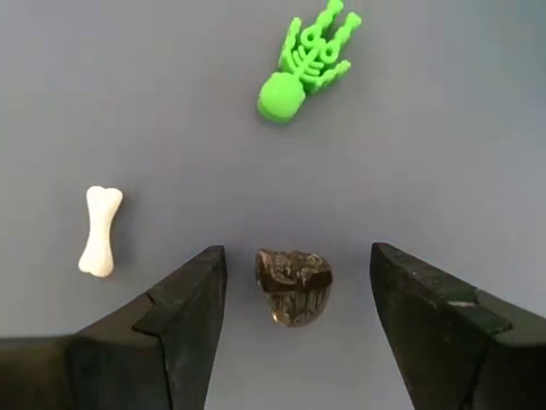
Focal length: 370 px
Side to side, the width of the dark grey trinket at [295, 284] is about 1.9 cm.
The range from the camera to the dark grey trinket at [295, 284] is 9.8 cm.
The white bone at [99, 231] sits 10.2 cm from the camera.
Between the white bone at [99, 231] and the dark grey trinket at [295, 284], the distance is 5.6 cm.
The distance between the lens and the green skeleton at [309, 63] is 9.5 cm.
